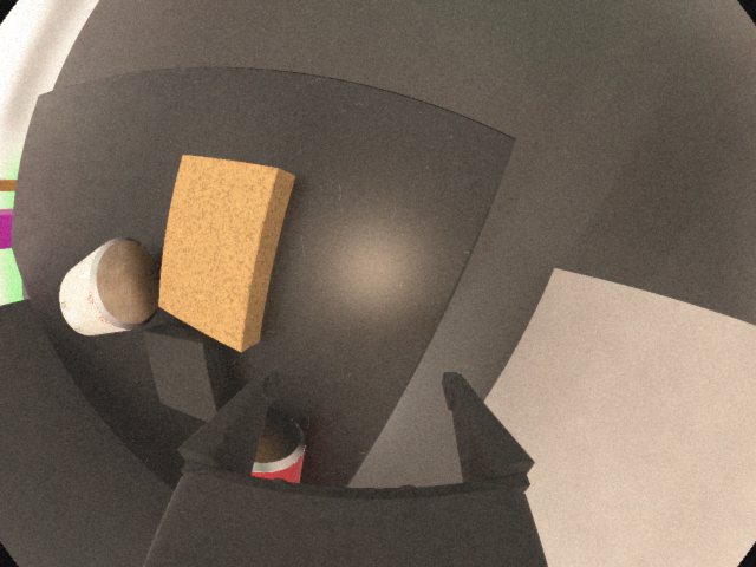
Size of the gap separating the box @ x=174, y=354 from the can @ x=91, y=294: 0.007 m
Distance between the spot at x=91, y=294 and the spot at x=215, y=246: 0.109 m
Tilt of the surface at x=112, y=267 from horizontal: 90°
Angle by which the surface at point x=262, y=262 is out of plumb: 0°
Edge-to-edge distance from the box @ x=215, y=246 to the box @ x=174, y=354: 0.009 m
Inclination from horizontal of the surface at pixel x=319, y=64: 0°
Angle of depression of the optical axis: 77°
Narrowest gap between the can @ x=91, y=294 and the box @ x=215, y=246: 0.015 m
